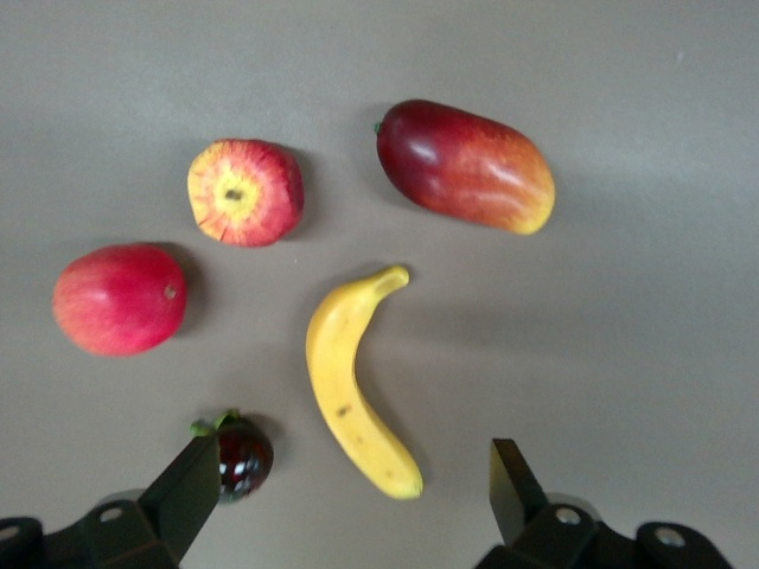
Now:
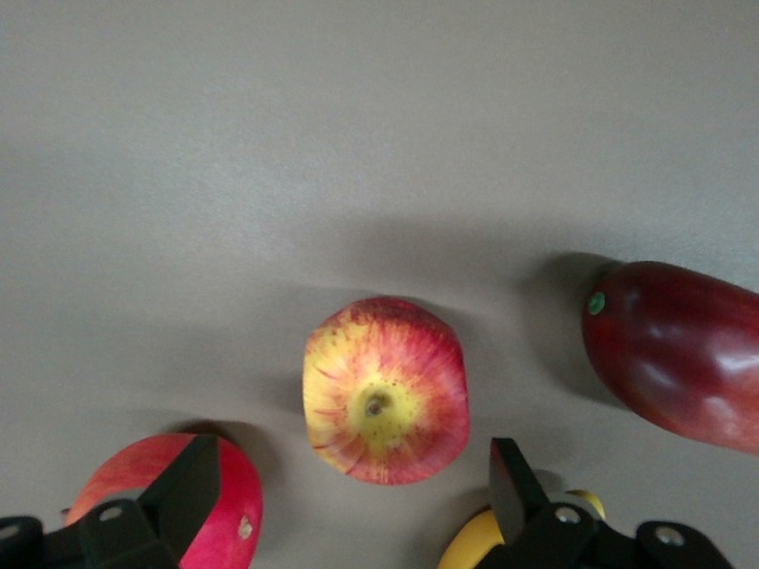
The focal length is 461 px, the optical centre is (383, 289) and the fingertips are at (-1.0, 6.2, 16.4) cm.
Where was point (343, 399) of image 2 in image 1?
[210, 189]
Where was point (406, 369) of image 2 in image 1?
[246, 167]
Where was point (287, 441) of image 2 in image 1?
[200, 250]
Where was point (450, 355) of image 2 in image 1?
[273, 158]
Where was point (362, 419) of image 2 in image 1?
[224, 201]
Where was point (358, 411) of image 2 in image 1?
[221, 197]
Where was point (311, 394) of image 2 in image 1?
[191, 187]
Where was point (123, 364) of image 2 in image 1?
[77, 204]
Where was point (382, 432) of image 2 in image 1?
[239, 210]
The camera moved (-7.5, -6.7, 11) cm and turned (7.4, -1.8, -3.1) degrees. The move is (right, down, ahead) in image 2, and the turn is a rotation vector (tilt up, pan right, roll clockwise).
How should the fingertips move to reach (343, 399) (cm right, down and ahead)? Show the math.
In image 1: (210, 189)
Lens distortion: small
Without the rotation = (210, 189) rotated by (-7.4, 1.8, 3.1) degrees = (234, 242)
Parallax in y = 242 − 399 = -157 px
Pixels from centre = 242 − 289 = -47 px
Depth = (focal length × move down − pixels from centre × move ahead) ÷ parallax = (461 × (-6.7) − (-47) × 11) ÷ (-157) = (-3088.7 − (-517)) ÷ (-157) = -2571.7 ÷ (-157) = 16.4 cm
Right of the camera = (x − centre x) × depth ÷ focal length = (343 − 383) × 16.4 ÷ 461 = -1.4 cm
Down from the camera = (y − centre y) × depth ÷ focal length = (399 − 289) × 16.4 ÷ 461 = 3.9 cm
From the fingertips = (right, down, depth) − fingertips = (-1.4, 3.9, 16.4) − (-1.0, 6.2, 16.4) = (-0.4, -2.3, 0.0) cm
Would the fingertips close on that exact spot? no
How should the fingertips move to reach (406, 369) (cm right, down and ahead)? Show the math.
In image 1: (246, 167)
Lens distortion: small
Without the rotation = (246, 167) rotated by (-7.4, 1.8, 3.1) degrees = (270, 223)
Parallax in y = 223 − 369 = -146 px
Pixels from centre = 223 − 289 = -66 px
Depth = (focal length × move down − pixels from centre × move ahead) ÷ parallax = (461 × (-6.7) − (-66) × 11) ÷ (-146) = (-3088.7 − (-726)) ÷ (-146) = -2362.7 ÷ (-146) = 16.2 cm
Right of the camera = (x − centre x) × depth ÷ focal length = (406 − 383) × 16.2 ÷ 461 = 0.8 cm
Down from the camera = (y − centre y) × depth ÷ focal length = (369 − 289) × 16.2 ÷ 461 = 2.8 cm
From the fingertips = (right, down, depth) − fingertips = (0.8, 2.8, 16.2) − (-1.0, 6.2, 16.4) = (1.8, -3.4, -0.2) cm
Would the fingertips close on that exact spot? no
